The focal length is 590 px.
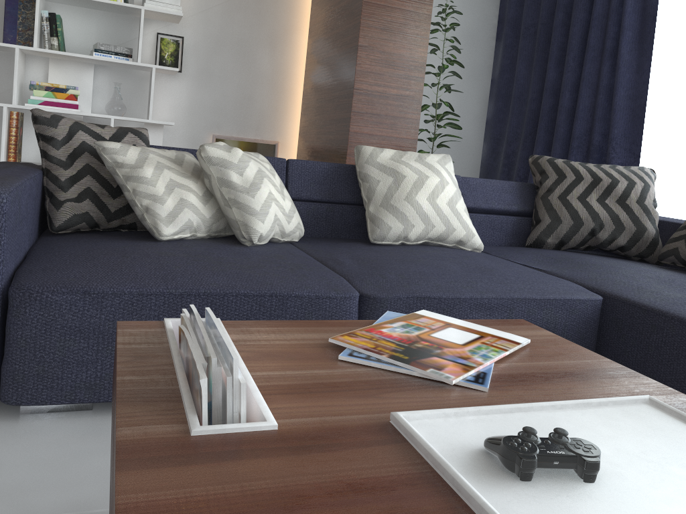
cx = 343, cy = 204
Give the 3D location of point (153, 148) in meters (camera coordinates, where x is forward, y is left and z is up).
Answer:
(2.00, 0.64, 0.19)

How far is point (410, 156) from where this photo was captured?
8.04ft

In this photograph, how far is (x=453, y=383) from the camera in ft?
2.66

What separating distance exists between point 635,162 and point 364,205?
2096mm

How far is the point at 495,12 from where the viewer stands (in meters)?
4.92

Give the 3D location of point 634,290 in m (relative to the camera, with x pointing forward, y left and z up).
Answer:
(1.87, -0.92, -0.27)

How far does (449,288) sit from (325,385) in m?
0.96

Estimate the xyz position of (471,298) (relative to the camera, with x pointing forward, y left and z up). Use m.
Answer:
(1.65, -0.36, -0.26)

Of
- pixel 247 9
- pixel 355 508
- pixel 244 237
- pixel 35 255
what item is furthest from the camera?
pixel 247 9

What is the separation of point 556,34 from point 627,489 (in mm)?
4116

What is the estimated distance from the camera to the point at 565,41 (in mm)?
4213

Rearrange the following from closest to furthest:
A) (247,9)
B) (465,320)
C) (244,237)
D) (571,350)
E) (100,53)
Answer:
(571,350)
(465,320)
(244,237)
(100,53)
(247,9)

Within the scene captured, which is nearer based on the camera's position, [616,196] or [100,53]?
[616,196]

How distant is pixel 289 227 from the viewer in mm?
2109

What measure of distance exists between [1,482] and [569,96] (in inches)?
154

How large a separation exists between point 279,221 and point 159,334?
1.15 metres

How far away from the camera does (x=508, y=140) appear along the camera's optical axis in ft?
15.3

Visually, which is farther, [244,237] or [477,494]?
[244,237]

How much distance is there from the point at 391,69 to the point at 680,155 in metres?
1.72

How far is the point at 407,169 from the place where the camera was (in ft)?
7.74

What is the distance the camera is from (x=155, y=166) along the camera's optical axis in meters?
1.91

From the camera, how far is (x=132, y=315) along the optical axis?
1331 mm

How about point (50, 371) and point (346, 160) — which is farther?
point (346, 160)
